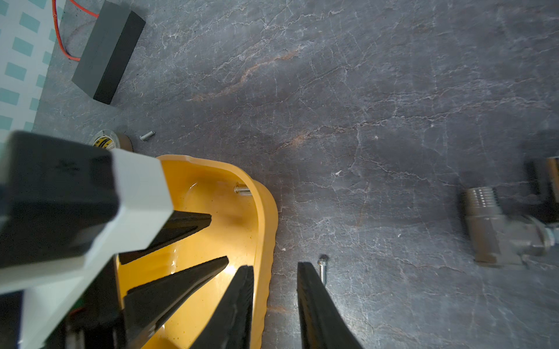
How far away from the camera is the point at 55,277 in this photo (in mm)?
73

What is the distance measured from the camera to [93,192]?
0.065m

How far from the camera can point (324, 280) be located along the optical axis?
7.44 inches

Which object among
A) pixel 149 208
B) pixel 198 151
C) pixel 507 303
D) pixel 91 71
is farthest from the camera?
pixel 91 71

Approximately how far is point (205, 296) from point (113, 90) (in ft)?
1.233

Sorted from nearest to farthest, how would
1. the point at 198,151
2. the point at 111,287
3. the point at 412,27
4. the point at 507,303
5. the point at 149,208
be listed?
the point at 149,208 → the point at 111,287 → the point at 507,303 → the point at 412,27 → the point at 198,151

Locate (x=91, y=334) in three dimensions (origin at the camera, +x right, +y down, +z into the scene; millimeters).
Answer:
(-93, 78, 99)

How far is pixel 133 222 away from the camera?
0.251ft

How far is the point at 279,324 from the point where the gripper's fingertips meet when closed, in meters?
0.143

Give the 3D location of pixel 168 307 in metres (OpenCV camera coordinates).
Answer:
(-0.070, 0.085, 0.128)

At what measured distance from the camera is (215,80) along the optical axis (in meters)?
0.277

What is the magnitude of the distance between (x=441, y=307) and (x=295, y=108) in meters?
0.215

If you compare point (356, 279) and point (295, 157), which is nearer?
point (356, 279)

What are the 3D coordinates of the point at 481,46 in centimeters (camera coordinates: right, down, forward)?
(18.0, -10.0, 17.0)

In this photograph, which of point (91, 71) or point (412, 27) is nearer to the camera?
point (412, 27)

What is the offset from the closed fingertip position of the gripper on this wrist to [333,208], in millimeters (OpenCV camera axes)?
(58, -13, 103)

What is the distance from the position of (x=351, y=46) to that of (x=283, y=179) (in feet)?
0.505

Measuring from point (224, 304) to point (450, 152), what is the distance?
206 mm

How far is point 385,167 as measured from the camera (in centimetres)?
18.6

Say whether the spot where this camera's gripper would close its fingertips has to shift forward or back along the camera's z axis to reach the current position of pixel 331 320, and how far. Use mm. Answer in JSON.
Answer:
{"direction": "back", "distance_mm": 31}

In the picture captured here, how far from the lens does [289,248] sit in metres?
0.208

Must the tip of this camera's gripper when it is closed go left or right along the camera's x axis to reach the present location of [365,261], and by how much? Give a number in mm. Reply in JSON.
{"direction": "right", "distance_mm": 84}

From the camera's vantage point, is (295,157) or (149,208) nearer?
(149,208)

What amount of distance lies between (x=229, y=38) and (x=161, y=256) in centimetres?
28.8

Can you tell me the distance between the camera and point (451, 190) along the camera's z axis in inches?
6.53

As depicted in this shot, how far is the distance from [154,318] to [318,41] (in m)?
0.278

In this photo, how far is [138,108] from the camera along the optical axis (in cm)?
33.4
